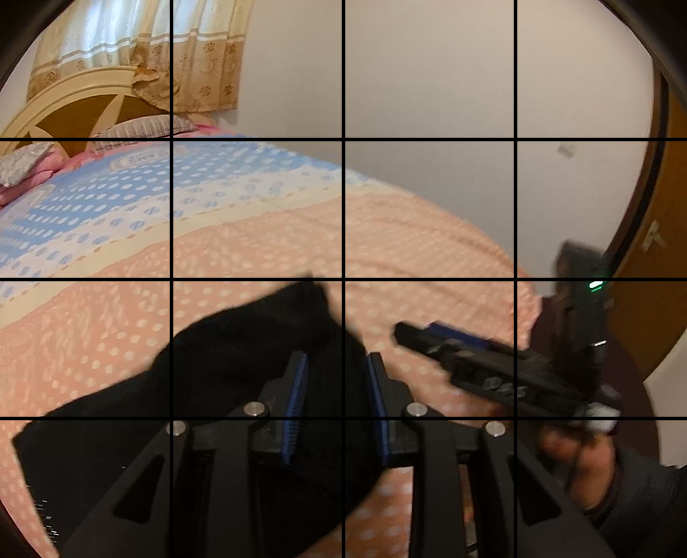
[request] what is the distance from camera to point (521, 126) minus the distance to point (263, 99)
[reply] -77.7cm
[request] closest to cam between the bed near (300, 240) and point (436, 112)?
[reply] the bed near (300, 240)
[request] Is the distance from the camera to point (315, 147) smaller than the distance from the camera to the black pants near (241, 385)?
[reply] no
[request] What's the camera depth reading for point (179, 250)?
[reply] 30.5cm
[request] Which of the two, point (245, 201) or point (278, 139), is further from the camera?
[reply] point (278, 139)
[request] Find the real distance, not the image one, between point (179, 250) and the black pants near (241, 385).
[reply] 26.4cm
